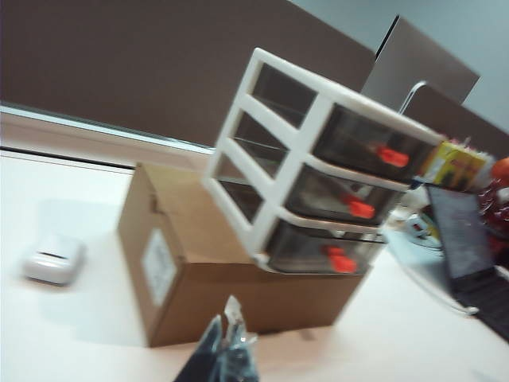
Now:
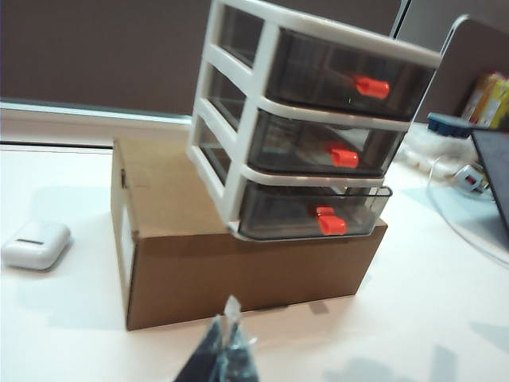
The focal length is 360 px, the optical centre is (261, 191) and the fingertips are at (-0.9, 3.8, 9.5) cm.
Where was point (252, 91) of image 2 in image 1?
[297, 147]
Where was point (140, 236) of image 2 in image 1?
[187, 262]
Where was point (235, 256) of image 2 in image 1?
[255, 285]
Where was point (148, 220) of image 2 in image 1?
[190, 247]
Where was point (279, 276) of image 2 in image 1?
[284, 305]
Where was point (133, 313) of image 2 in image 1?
[160, 331]
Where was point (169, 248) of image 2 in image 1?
[208, 274]
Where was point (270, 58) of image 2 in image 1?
[321, 125]
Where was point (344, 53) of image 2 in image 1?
[376, 128]
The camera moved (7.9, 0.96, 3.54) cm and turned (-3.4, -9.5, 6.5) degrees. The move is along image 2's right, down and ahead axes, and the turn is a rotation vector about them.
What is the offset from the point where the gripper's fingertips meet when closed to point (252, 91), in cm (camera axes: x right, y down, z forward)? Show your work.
Match in image 1: (297, 147)
Lens distortion: small
Without the rotation = (297, 147) rotated by (3.4, 9.5, -6.5) degrees = (353, 116)
Shift in x = 353 - 252 = 101 px
Pixels from centre = 353 - 261 = 92 px
Depth = (focal length * move right - pixels from centre * move ahead) / shift = (360 * 7.9 - 92 * 3.54) / 101 = (2844 - 325.68) / 101 = 2518.32 / 101 = 24.9 cm
Right of the camera = (x - centre x) * depth / focal length = (252 - 261) * 24.9 / 360 = -0.6 cm
Down from the camera = (y - centre y) * depth / focal length = (91 - 191) * 24.9 / 360 = -6.9 cm
Offset = (right, down, depth) - fingertips = (-0.6, -6.9, 24.9) - (-0.9, 3.8, 9.5) = (0.3, -10.7, 15.4) cm
If I closed now, would that point be between the fingertips? no
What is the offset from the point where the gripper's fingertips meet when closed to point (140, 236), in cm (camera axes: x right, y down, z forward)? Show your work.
Match in image 1: (187, 262)
Lens distortion: small
Without the rotation = (187, 262) rotated by (3.4, 9.5, -6.5) degrees = (255, 243)
Shift in x = 255 - 140 = 115 px
Pixels from centre = 255 - 261 = -6 px
Depth = (focal length * move right - pixels from centre * move ahead) / shift = (360 * 7.9 - (-6) * 3.54) / 115 = (2844 - (-21.24)) / 115 = 2865.24 / 115 = 24.9 cm
Right of the camera = (x - centre x) * depth / focal length = (140 - 261) * 24.9 / 360 = -8.4 cm
Down from the camera = (y - centre y) * depth / focal length = (236 - 191) * 24.9 / 360 = 3.1 cm
Offset = (right, down, depth) - fingertips = (-8.4, 3.1, 24.9) - (-0.9, 3.8, 9.5) = (-7.5, -0.7, 15.4) cm
If I closed now, would that point be between the fingertips? no
